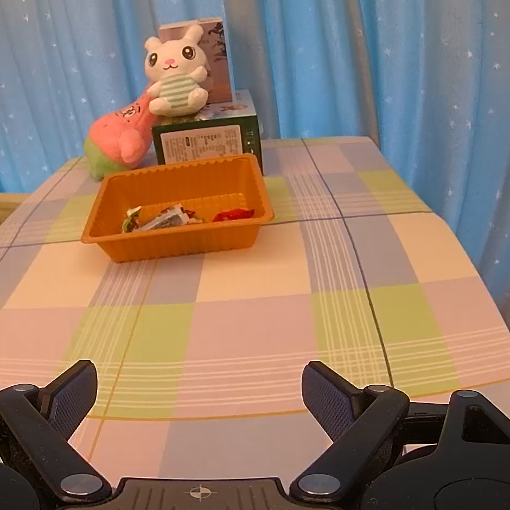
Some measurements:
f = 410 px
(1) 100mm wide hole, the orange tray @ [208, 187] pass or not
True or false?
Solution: False
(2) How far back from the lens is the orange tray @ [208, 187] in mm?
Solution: 709
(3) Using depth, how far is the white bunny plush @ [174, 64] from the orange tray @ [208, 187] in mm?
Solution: 251
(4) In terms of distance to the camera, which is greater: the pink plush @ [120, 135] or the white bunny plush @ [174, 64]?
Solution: pink plush
